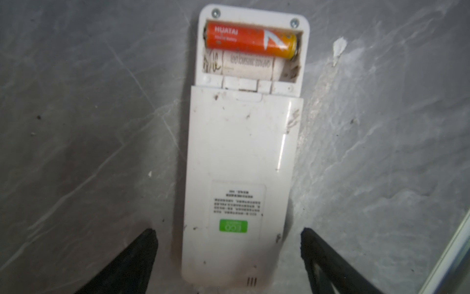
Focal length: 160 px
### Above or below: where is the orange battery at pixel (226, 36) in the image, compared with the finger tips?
above

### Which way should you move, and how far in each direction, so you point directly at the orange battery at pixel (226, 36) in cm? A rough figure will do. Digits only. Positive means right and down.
[0, -10]

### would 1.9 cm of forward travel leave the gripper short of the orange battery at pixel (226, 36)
yes

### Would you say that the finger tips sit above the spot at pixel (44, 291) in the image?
yes

